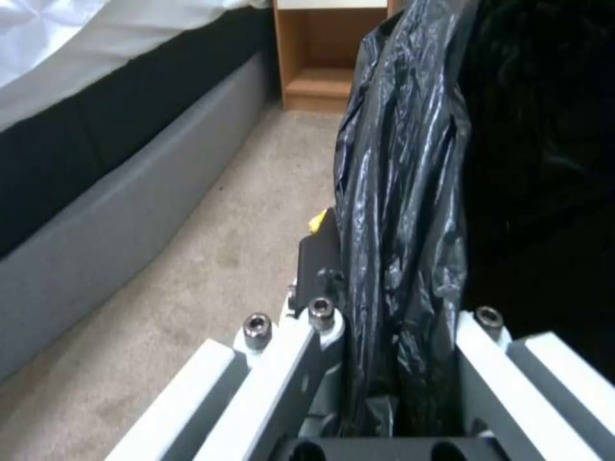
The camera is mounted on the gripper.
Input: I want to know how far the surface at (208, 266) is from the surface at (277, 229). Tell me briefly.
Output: That's roughly 16.4 cm.
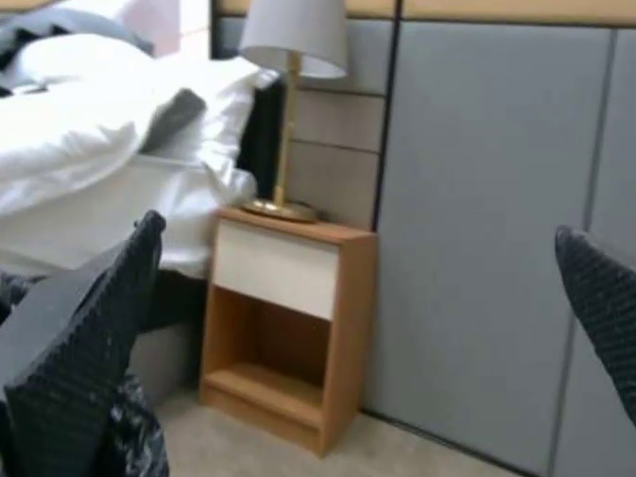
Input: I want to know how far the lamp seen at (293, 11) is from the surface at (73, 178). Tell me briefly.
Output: That's roughly 60.1 cm.
